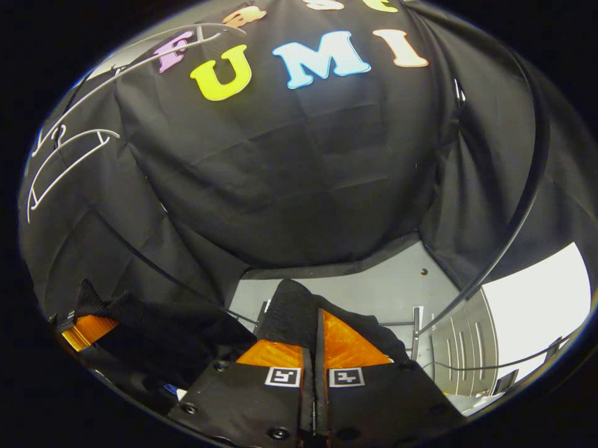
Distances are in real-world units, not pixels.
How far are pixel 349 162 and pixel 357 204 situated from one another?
0.22 m

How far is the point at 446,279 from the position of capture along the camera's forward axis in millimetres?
704

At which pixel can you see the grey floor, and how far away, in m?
(363, 290), 0.854 m

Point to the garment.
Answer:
(162, 323)

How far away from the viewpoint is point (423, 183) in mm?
773

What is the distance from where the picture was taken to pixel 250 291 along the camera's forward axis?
1078 mm

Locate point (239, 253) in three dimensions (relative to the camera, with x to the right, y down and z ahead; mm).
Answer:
(-343, 190, 1094)

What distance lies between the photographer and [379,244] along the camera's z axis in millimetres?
976

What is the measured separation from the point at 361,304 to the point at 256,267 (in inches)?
25.95

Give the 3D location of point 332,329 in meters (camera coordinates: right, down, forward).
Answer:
(0.020, 0.076, 0.109)

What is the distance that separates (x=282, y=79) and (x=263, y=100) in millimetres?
125

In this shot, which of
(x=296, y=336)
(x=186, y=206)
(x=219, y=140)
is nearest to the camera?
(x=296, y=336)

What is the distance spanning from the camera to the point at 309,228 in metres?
0.94

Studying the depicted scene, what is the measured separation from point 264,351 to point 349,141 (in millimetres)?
777

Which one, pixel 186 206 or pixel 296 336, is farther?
pixel 186 206

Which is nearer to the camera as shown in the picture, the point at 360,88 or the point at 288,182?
the point at 360,88

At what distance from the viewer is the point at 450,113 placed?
52.6cm

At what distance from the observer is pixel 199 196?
0.91 metres

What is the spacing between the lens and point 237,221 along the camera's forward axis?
97.0cm
